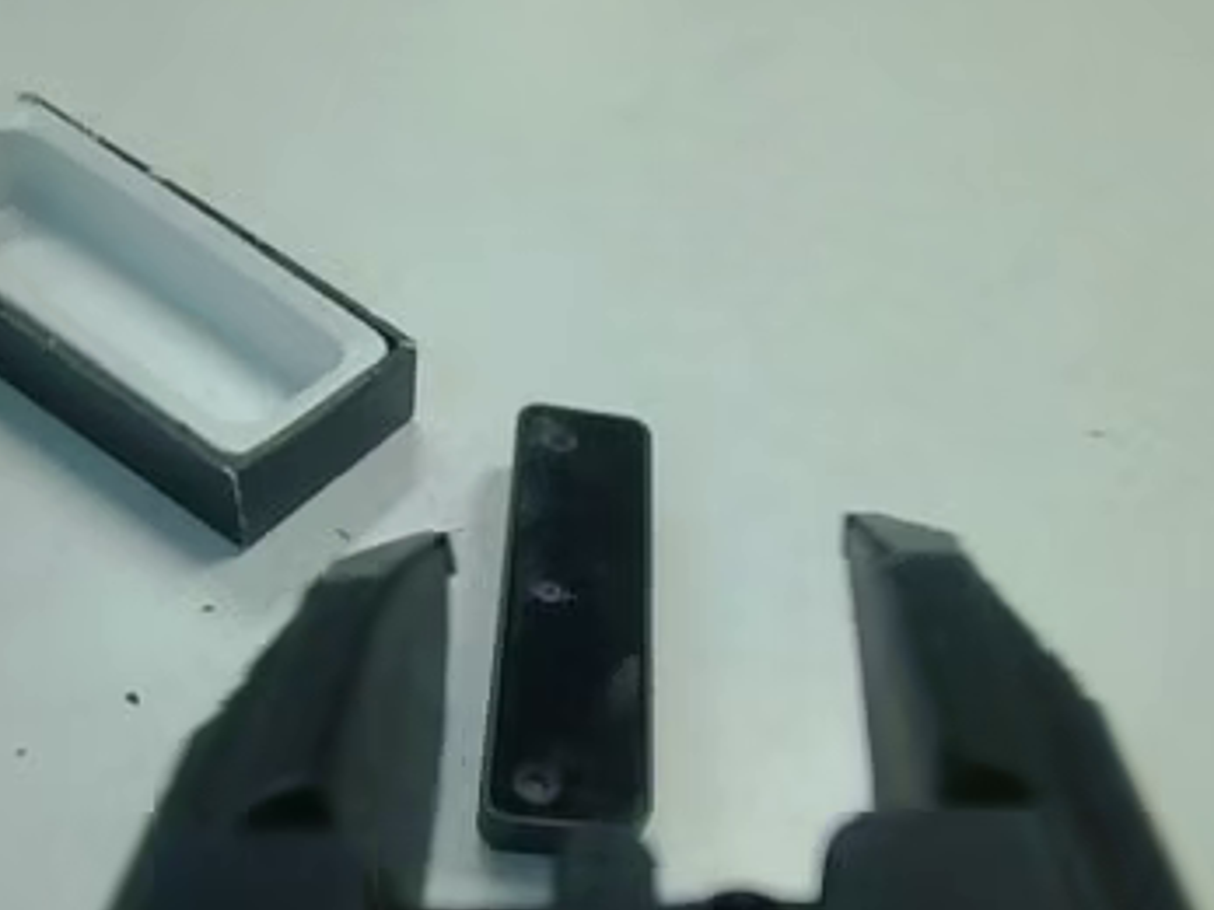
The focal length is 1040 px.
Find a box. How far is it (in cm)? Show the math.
Location: (155, 323)
Endpoints: (45, 403), (190, 197)
Span in pixels = √((190 - 45)² + (403 - 197)²) = 252 px
Physical span ≈ 5.0 cm
Distance = focal length · physical span / span in pixels = 1040 · 5.0 / 252 = 20.6 cm
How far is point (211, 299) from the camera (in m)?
0.210
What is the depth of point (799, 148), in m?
0.307
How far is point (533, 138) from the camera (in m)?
0.282
